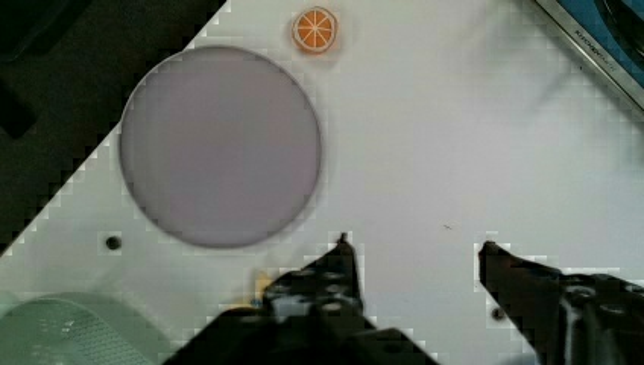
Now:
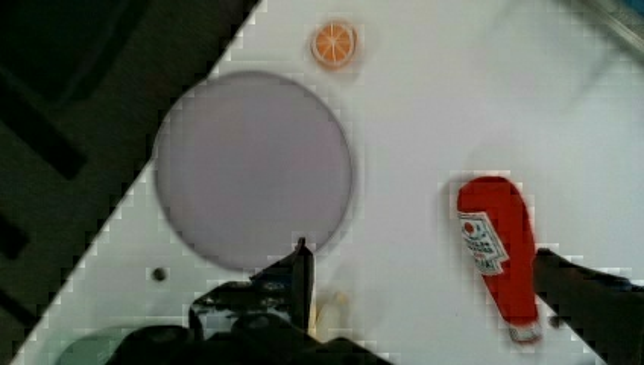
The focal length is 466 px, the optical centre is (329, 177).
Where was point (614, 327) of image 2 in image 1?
on the gripper
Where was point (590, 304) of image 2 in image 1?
on the gripper
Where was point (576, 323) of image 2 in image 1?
on the gripper
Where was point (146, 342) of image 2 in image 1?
on the gripper
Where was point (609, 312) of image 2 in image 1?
on the gripper
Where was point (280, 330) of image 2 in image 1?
on the gripper
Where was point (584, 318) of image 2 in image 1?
on the gripper
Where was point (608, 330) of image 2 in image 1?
on the gripper
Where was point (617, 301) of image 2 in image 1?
on the gripper
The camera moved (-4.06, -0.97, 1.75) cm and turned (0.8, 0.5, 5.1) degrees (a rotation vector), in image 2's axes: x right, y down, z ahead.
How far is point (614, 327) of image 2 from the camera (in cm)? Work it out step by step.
Match in image 1: it moves with the camera, so can't triangulate
Depth ~ 12.4 cm
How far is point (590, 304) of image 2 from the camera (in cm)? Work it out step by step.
Match in image 1: it moves with the camera, so can't triangulate
Depth ~ 13.5 cm
